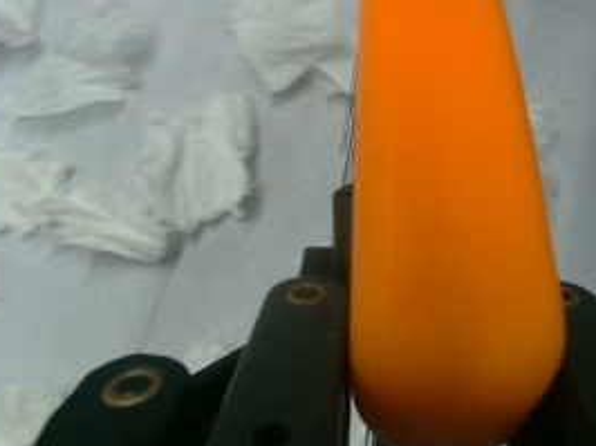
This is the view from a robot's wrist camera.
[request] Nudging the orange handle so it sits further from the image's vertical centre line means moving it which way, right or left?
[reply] right
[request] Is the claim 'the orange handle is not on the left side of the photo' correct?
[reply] yes
